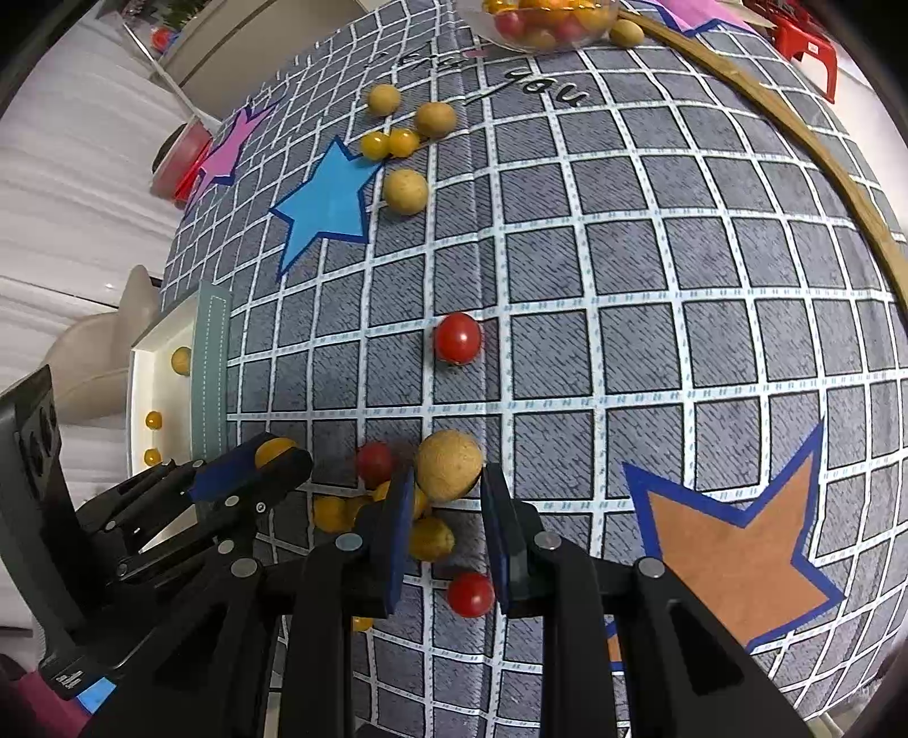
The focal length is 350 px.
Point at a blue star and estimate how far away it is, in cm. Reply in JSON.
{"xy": [326, 206], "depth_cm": 21.8}
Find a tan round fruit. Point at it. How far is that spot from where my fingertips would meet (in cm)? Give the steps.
Where the fingertips would meet: at (448, 483), depth ≈ 12.9 cm
Tan round fruit: at (449, 457), depth ≈ 11.5 cm
Ahead = object depth − fingertip depth = 11.5 − 12.9 = -1.4 cm
Right of the fingertips ≈ 0.0 cm
Down from the fingertips ≈ -1.3 cm
Total distance = √(ahead² + right² + down²) = √((-1.4)² + 0.0² + (-1.3)²) = 1.9 cm
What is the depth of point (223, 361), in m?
0.24
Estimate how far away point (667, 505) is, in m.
0.12
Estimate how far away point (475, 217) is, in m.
0.17
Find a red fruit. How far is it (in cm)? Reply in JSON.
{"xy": [471, 592], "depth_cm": 13.0}
